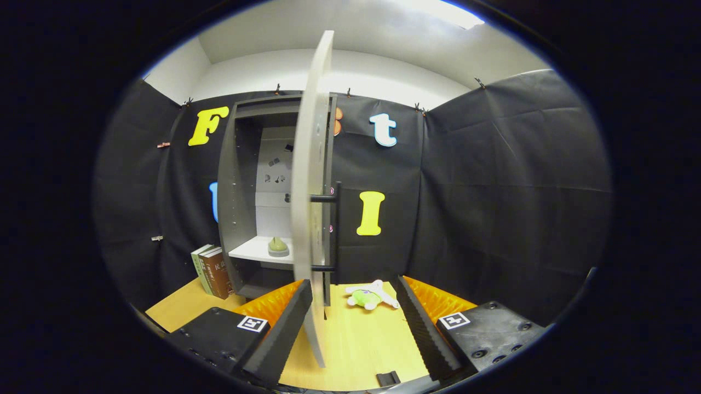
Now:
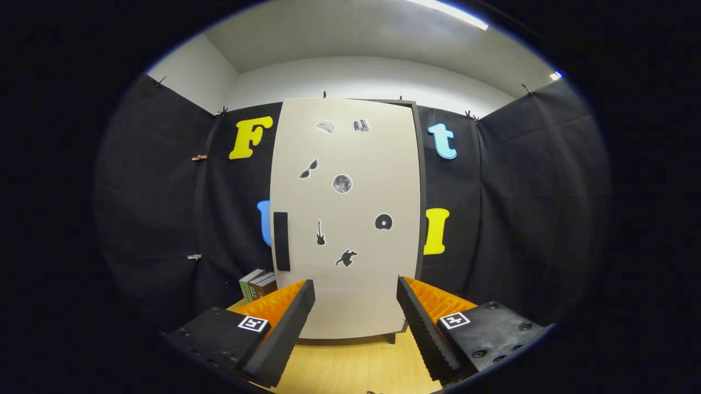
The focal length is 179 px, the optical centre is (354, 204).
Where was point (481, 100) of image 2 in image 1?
[436, 93]
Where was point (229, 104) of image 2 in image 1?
[194, 95]
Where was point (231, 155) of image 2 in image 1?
[190, 142]
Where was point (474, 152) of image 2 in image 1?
[417, 141]
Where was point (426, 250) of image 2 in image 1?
[360, 231]
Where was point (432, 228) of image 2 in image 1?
[367, 210]
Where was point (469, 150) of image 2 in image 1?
[412, 139]
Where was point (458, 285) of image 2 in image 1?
[400, 268]
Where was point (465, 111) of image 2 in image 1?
[414, 103]
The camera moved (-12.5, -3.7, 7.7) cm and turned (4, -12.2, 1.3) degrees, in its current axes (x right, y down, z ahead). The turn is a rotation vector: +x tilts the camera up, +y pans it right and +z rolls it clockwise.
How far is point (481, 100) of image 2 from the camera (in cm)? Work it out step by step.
Same point in image 1: (436, 93)
Lens distortion: too large to triangulate
Estimated depth ≈ 91.8 cm
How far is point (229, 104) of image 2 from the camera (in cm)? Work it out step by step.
Same point in image 1: (194, 95)
Lens distortion: too large to triangulate
Estimated depth ≈ 79.5 cm
